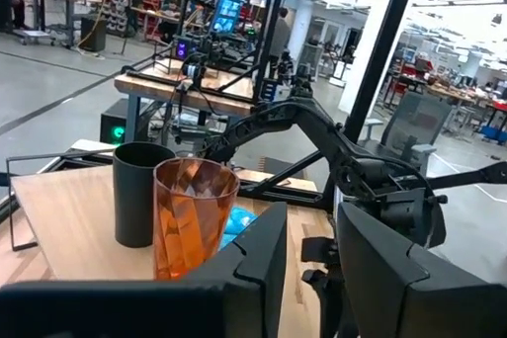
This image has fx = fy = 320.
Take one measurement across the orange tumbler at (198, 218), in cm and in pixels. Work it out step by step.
True size ~ 7.3 cm
Edge pixels: (154, 218), (227, 219)
Size in pixels = sqrt((227 - 154)**2 + (219 - 218)**2) = 73 px
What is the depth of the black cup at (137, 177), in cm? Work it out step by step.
True size ~ 14.3 cm
Edge pixels: (120, 243), (147, 142)
Size in pixels = sqrt((147 - 120)**2 + (243 - 142)**2) = 105 px
Depth = focal length * true size / size in pixels = 320 * 14.3 / 105 = 43.6 cm
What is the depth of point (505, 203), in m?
4.185
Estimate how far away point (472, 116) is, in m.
5.872
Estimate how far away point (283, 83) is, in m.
2.673
